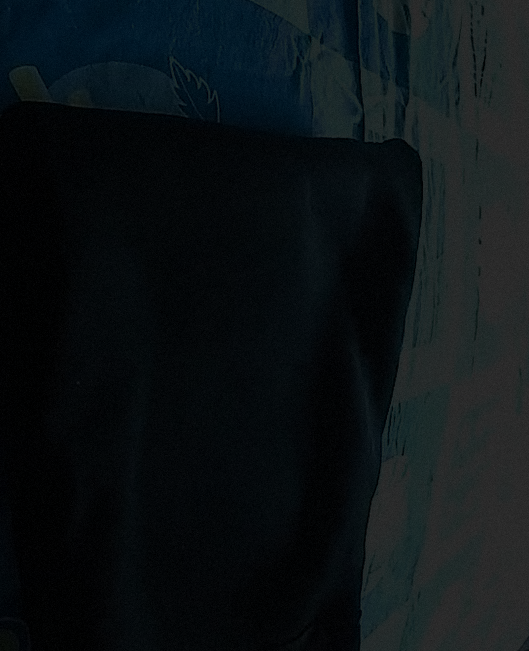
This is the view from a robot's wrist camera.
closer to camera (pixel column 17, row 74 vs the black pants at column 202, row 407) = Pixel column 17, row 74.
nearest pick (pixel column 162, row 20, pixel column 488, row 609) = Pixel column 162, row 20.
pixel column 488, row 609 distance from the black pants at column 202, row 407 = 91.4 cm.
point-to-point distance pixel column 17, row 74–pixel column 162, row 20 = 7.6 cm.
